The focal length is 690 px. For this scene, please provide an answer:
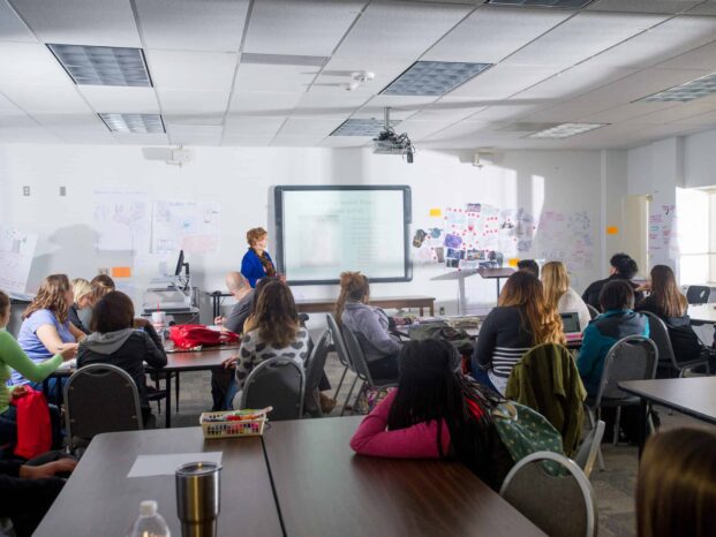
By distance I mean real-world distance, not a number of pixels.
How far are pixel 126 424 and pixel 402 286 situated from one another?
5.50 metres

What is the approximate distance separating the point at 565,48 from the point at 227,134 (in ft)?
12.9

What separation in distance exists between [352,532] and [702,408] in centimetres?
175

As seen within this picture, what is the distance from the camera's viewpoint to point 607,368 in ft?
12.6

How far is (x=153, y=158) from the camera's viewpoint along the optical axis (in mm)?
7835

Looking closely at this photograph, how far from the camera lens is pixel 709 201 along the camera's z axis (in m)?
8.03

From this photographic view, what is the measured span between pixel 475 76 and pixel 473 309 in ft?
13.7

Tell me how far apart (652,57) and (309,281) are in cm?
476

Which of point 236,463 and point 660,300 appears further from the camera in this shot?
point 660,300

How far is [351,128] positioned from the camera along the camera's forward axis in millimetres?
7080

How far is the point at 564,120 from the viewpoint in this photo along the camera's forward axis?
690 centimetres

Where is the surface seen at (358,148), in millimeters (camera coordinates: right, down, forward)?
(1, -1460, 8344)

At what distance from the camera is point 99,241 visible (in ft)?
25.5

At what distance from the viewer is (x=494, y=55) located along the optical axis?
4.52 metres

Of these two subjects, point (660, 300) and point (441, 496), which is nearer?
point (441, 496)

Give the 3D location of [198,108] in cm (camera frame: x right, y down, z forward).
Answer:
(-138, -139, 600)

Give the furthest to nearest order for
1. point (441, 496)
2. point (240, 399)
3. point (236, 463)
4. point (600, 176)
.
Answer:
point (600, 176) > point (240, 399) > point (236, 463) > point (441, 496)

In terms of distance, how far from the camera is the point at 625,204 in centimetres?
897

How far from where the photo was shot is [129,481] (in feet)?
6.21

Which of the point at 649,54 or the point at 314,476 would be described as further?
the point at 649,54

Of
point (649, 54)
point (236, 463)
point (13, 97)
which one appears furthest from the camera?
point (13, 97)

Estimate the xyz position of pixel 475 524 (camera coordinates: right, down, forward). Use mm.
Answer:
(265, 579, 1550)

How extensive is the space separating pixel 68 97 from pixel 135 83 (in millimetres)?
790
